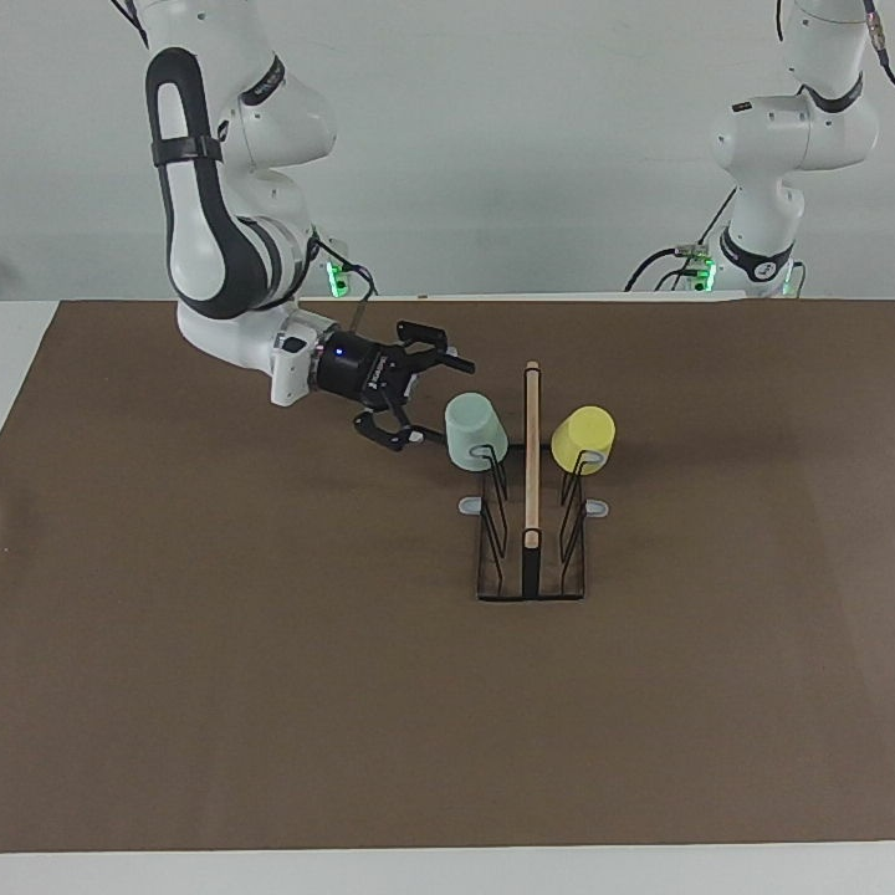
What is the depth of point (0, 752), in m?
0.828
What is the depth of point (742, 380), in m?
1.158
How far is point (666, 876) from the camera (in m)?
0.772
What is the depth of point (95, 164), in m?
1.695
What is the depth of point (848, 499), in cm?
103.2
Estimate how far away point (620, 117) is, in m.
1.663
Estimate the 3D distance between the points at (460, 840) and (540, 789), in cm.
9.7
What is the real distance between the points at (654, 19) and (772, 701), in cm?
128.9
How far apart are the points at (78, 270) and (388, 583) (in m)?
1.498
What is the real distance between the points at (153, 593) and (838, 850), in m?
0.831
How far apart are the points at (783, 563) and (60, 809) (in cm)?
86.8
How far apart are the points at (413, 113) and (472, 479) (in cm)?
96.8
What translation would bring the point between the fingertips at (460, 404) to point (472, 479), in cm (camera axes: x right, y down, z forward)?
0.4, 9.3, 15.5
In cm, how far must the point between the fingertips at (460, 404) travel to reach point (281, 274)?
24.2
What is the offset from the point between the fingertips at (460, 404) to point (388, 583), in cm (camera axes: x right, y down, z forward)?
-9.6, 22.0, 6.6
